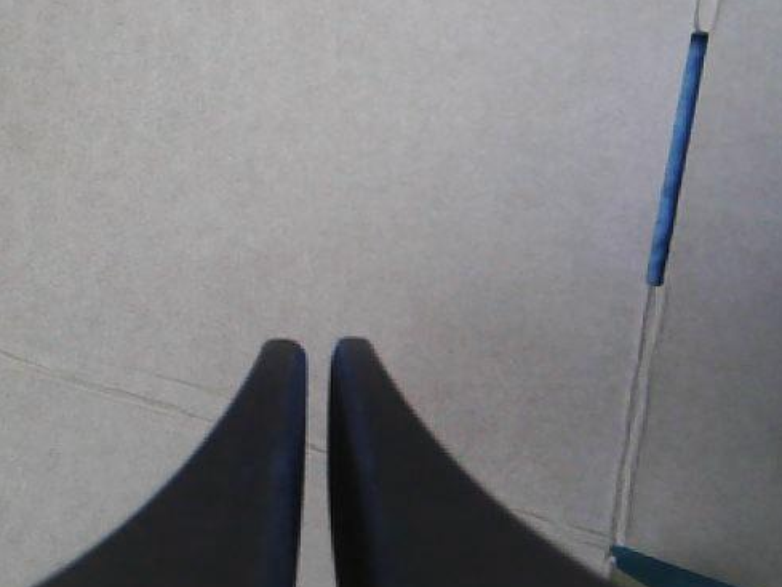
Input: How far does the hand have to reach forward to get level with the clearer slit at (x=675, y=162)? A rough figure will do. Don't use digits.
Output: eight centimetres
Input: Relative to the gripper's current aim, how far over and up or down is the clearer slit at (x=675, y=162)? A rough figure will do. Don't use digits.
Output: right by nine centimetres, then up by one centimetre
